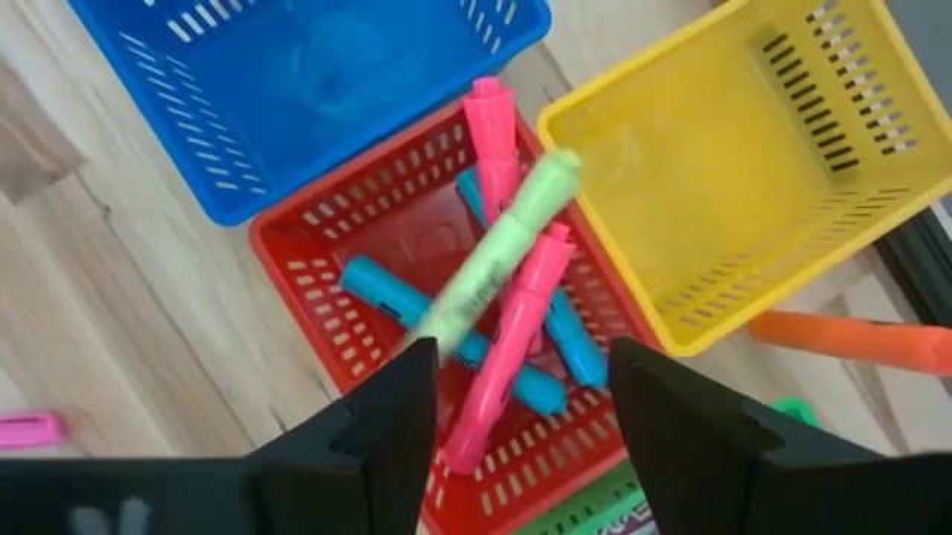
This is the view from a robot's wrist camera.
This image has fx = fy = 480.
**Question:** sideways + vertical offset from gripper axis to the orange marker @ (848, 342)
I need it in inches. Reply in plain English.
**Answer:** In the gripper's own frame, pointing the fingers straight at the orange marker @ (848, 342) calls for a shift of 5.4 in right and 1.5 in down.

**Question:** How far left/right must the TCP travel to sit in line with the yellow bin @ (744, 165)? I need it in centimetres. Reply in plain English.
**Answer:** I need to move sideways to line up with the yellow bin @ (744, 165), and the move is 12.6 cm right.

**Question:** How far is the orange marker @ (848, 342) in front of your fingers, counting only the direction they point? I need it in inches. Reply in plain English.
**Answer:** Only counting the approach direction, the orange marker @ (848, 342) is forward of the fingertip plane by 2.9 in.

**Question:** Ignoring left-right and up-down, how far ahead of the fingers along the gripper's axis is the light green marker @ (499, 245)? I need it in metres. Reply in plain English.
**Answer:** Depth-wise, along the approach, the light green marker @ (499, 245) lies in front of the fingers by 0.076 m.

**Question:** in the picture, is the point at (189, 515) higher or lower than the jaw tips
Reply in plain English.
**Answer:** In the picture, the point at (189, 515) appears lower than the jaw tips.

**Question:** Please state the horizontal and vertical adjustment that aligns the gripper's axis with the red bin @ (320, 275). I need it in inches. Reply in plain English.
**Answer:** To line the gripper up with the red bin @ (320, 275) in its own frame, it should move 3.1 in left and 0.8 in down.

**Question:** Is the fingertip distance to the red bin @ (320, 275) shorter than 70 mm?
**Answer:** no

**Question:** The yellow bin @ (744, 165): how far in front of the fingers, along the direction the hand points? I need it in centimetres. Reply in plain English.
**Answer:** The remaining forward travel before the fingers are even with the yellow bin @ (744, 165) is 15.4 cm.

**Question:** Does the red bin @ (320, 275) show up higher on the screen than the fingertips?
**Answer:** Yes.

